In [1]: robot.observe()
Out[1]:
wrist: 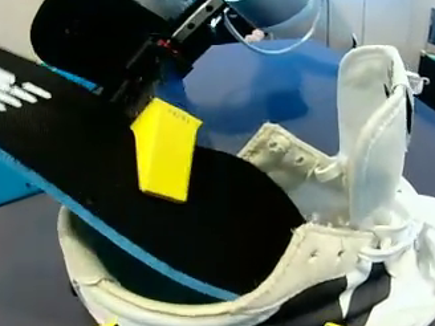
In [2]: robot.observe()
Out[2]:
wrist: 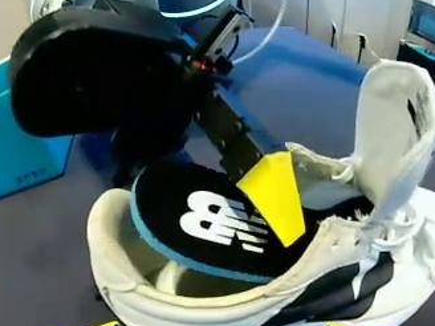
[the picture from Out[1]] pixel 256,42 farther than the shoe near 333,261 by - 78.1cm
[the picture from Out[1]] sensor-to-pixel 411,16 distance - 176.4cm
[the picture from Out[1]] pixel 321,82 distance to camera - 53.3cm
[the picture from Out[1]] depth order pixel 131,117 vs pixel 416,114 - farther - pixel 416,114
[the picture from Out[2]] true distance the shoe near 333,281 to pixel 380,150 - 7.4cm
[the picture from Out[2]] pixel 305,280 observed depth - 11.0cm
